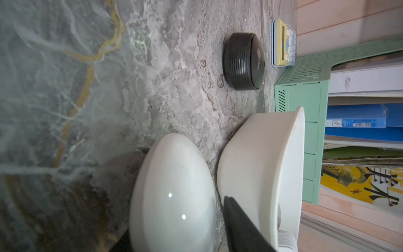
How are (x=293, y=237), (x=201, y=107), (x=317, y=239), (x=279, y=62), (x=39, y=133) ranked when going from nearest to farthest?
(x=39, y=133)
(x=201, y=107)
(x=293, y=237)
(x=279, y=62)
(x=317, y=239)

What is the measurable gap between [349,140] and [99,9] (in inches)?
18.66

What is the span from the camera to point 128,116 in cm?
8.7

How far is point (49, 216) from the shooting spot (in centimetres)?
6.4

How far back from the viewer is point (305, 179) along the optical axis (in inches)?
14.82

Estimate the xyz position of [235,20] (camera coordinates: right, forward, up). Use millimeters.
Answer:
(52, 175, 119)

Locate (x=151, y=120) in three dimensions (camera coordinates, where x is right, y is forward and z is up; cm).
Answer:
(-2.9, 9.9, 0.3)

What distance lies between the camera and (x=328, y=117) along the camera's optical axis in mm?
307

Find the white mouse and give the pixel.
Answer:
[172, 191]

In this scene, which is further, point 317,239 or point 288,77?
point 317,239

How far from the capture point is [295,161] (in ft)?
0.815

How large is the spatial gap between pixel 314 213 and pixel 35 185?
90.3cm

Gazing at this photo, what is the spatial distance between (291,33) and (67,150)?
1.474 feet

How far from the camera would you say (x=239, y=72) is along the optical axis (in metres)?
0.153

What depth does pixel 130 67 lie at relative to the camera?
0.086 m

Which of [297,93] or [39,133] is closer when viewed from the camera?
[39,133]

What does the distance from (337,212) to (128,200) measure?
920 millimetres

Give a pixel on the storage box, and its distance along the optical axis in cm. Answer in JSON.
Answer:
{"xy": [250, 163], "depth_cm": 13.4}

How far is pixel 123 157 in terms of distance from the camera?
0.087 meters
